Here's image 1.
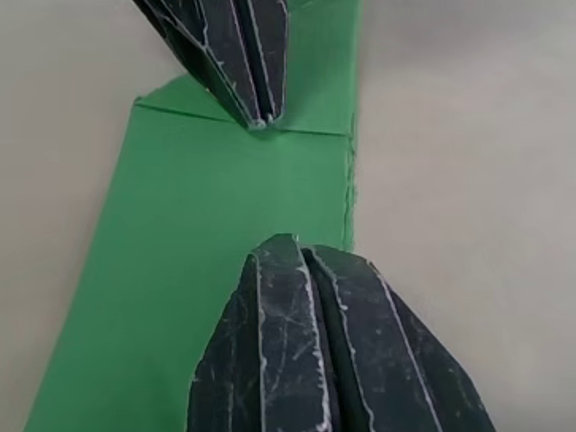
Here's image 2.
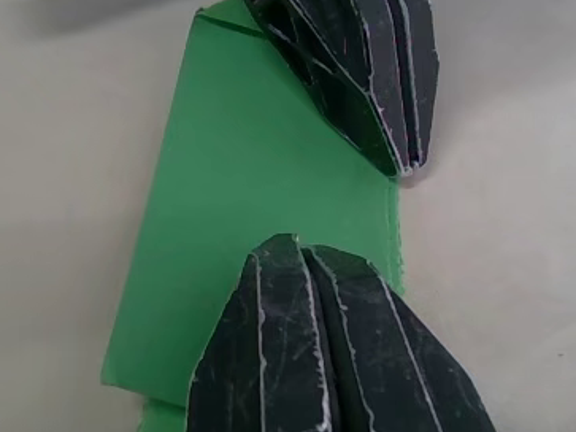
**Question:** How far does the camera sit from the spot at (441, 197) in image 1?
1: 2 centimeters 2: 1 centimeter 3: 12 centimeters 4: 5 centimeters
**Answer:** 3: 12 centimeters

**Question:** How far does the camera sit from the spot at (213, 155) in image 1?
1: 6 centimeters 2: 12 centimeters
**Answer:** 2: 12 centimeters

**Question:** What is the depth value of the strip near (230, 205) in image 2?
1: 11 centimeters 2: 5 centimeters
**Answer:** 1: 11 centimeters

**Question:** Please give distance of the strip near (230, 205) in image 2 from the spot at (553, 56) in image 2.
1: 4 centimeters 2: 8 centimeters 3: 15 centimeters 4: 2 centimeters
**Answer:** 2: 8 centimeters

